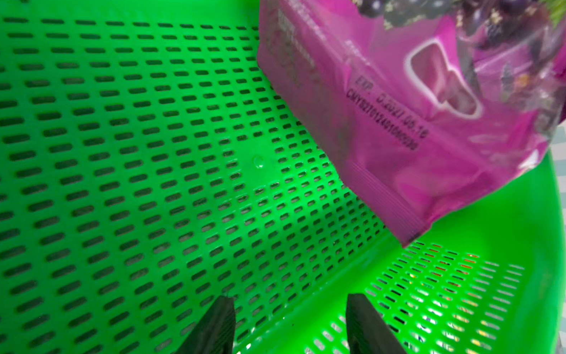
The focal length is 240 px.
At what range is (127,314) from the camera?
115 millimetres

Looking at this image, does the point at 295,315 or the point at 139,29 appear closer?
the point at 139,29

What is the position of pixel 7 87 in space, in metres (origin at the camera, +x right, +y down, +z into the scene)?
(-0.118, -0.036, 0.104)

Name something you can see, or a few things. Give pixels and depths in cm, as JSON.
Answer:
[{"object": "perforated floor", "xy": [89, 153], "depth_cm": 11.4}, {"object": "purple bag", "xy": [404, 96], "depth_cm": 11.7}]

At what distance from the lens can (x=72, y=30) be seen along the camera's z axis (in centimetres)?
11.6

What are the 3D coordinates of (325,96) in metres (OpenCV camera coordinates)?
(0.024, -0.042, 0.132)

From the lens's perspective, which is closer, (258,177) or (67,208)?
(67,208)

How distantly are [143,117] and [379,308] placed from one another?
0.19 metres

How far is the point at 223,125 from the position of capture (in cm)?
15.1

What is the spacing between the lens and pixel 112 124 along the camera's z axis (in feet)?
0.40

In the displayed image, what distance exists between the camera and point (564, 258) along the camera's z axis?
169 mm

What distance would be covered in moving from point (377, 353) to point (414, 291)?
138 mm

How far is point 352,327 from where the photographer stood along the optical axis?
0.09m

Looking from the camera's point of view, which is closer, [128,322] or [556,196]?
[128,322]

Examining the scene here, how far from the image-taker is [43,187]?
105 mm

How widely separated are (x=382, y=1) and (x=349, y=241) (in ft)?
0.51

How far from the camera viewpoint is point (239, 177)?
0.15 meters

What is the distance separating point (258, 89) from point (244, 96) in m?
0.01
